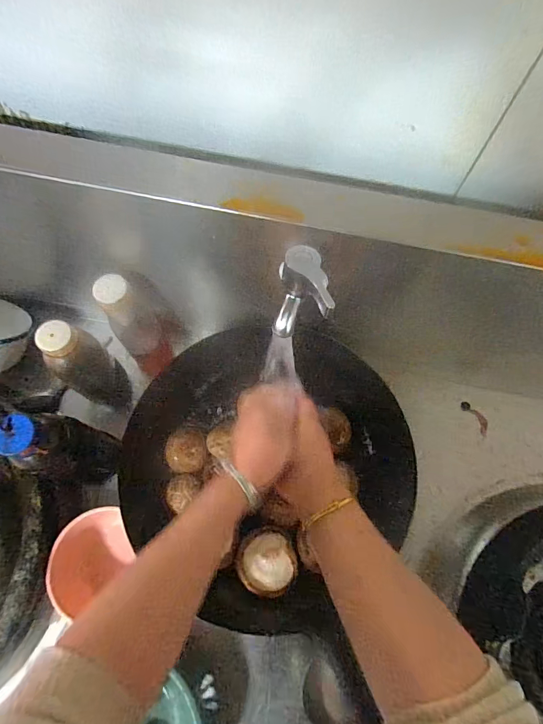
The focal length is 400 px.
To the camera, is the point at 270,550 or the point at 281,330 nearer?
the point at 281,330

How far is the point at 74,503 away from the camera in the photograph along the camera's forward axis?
500 millimetres

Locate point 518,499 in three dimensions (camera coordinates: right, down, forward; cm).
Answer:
(34.7, 19.4, 55.8)

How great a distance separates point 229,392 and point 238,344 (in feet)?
0.212

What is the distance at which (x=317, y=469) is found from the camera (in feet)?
1.314

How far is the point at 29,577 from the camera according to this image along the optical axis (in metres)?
0.444

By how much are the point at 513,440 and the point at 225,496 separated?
487 millimetres

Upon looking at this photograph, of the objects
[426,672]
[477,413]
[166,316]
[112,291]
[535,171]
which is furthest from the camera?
[535,171]

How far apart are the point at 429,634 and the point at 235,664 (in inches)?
11.89

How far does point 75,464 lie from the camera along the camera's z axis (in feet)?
1.651

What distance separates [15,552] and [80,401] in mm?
218

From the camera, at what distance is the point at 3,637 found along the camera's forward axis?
42.2cm

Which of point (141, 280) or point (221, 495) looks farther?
point (141, 280)

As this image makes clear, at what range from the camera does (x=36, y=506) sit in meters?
0.467

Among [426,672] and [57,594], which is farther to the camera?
[57,594]

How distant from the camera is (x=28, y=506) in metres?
0.461

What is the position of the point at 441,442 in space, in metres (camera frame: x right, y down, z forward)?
(0.268, 0.127, 0.626)

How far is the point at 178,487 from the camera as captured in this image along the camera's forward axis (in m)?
0.488

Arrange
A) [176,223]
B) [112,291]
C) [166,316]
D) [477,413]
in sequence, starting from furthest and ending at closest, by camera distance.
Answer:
[477,413] > [166,316] > [176,223] > [112,291]

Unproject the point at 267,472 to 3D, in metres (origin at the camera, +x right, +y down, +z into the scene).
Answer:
(-0.004, 0.106, 0.380)

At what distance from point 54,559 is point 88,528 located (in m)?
0.048

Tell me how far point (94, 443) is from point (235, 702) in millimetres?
355

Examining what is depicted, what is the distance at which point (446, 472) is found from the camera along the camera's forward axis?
0.608 metres
